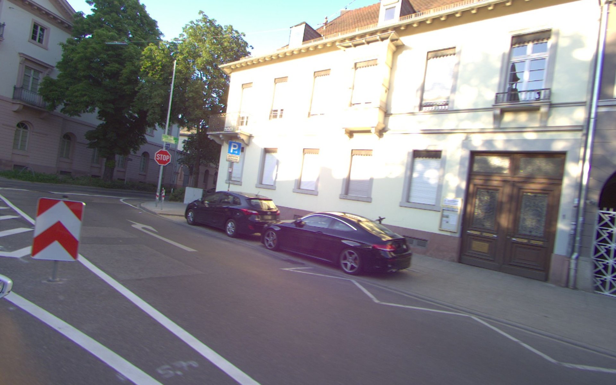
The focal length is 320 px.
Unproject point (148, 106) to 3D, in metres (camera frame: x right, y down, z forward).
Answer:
(-12.22, -6.94, 24.05)

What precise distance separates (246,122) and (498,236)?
13.8 metres

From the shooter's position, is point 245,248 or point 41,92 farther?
point 41,92

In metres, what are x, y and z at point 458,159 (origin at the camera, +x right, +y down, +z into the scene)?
(5.07, -1.36, 10.79)

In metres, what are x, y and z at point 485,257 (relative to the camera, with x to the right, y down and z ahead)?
(5.70, 1.75, 10.27)

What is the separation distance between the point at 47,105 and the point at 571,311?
36287 mm

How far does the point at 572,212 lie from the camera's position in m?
8.82

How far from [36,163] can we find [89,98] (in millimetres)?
9212

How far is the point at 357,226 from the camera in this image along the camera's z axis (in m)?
7.91

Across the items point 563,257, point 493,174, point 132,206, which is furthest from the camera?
point 132,206

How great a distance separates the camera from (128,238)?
774cm

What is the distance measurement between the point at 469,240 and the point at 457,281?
10.3 ft

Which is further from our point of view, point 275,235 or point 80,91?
point 80,91

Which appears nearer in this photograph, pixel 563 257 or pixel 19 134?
pixel 563 257

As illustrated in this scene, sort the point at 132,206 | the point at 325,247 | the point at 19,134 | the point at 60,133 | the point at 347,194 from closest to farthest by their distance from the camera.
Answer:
1. the point at 325,247
2. the point at 347,194
3. the point at 132,206
4. the point at 19,134
5. the point at 60,133

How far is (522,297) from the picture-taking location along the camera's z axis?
7091mm

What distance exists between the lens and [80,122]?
101ft

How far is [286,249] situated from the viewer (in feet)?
30.0

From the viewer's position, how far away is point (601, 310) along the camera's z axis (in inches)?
270

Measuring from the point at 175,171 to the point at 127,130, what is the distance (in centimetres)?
1734

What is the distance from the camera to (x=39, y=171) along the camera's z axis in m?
27.3

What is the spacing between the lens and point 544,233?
9366 millimetres

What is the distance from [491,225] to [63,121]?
33.8m
